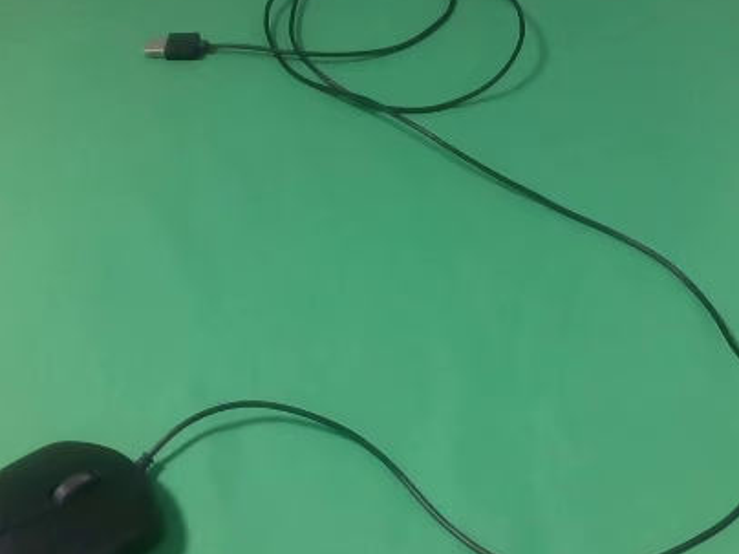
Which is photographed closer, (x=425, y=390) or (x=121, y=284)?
(x=425, y=390)

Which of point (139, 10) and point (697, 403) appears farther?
point (139, 10)

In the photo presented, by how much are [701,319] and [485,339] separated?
0.291 feet

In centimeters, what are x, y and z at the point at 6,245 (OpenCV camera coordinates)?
(-17.2, -1.5, 52.2)

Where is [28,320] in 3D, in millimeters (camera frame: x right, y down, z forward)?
(-151, 19, 488)

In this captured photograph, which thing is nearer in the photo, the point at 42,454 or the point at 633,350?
the point at 42,454

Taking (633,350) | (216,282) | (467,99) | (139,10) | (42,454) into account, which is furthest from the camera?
(139,10)

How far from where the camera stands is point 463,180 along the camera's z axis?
0.527 meters

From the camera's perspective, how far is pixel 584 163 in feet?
1.733

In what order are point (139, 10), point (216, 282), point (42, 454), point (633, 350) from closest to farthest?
point (42, 454), point (633, 350), point (216, 282), point (139, 10)

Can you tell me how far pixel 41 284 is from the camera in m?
0.502

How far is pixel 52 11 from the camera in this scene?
0.654 m

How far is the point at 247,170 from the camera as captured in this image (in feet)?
1.787

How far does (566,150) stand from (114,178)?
0.732ft

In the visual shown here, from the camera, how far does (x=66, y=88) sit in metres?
0.603

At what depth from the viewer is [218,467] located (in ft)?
1.401

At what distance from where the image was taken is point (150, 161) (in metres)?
0.555

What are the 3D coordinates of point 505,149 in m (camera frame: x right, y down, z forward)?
(0.067, -0.063, 0.540)

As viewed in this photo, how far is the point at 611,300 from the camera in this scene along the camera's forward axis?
1.536ft

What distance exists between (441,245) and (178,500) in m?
0.165

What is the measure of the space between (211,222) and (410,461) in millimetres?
166

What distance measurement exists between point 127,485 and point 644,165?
281mm

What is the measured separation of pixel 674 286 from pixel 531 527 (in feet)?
0.438
